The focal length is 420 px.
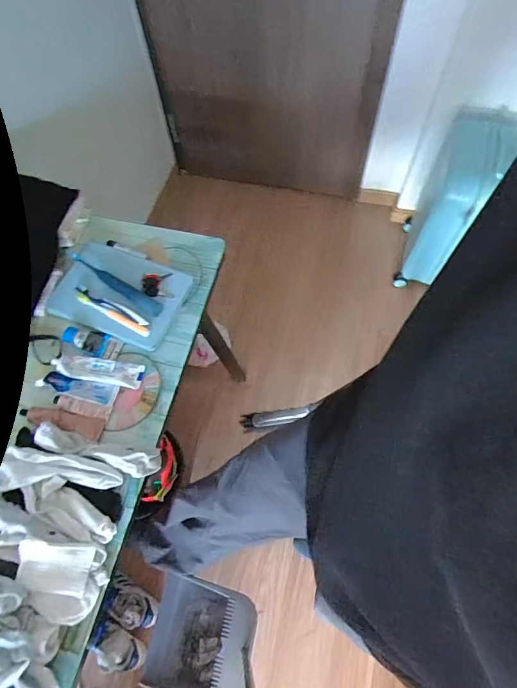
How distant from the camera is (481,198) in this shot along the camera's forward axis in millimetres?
1284

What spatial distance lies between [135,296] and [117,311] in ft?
0.16

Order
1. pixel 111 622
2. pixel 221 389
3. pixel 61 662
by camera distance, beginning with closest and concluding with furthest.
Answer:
pixel 61 662 < pixel 111 622 < pixel 221 389

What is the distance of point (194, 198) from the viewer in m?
2.11

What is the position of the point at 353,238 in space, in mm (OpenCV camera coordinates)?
(458, -510, 2020)

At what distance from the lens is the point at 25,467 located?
27.87 inches

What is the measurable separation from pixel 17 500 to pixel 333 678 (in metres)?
1.10

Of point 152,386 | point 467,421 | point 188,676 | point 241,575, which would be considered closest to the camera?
point 467,421

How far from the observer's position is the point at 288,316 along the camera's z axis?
211.8cm

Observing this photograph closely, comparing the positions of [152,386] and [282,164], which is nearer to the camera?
[152,386]

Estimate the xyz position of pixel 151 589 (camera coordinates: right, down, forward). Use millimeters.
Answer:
(-326, 746, 1266)

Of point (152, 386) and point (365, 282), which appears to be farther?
point (365, 282)

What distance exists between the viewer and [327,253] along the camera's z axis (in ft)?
6.66

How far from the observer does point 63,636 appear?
2.121 feet

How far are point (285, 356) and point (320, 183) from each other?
0.85 metres

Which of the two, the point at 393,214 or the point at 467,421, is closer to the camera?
the point at 467,421

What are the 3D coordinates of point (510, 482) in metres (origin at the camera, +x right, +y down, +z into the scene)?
(0.143, 0.079, 0.238)

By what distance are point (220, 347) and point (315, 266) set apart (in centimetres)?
88.4

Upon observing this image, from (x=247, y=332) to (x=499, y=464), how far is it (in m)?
1.86

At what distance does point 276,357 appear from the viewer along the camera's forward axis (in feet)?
7.03

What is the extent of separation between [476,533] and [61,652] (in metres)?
0.68

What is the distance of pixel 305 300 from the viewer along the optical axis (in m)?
2.11

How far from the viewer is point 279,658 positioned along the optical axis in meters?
1.26
